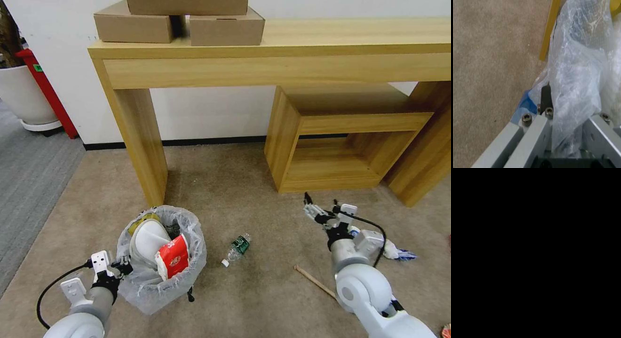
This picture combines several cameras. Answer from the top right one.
How far does pixel (568,13) lie from the point of view of this shot?
approx. 114mm
Checking: how far is the bag located at (575,77) from pixel (523,125)?
approx. 53mm
Check: the bag located at (575,77) nearer than 60mm to camera? Reply YES or NO.
NO
What distance separates pixel (457,15) from pixel (469,27)?
approx. 83mm
depth of pixel (523,125)
approx. 92mm
Quick one: pixel (543,59) nearer the lens than pixel (548,148)? Reply YES or NO.
NO
Give me the depth of pixel (469,27).
approx. 549mm
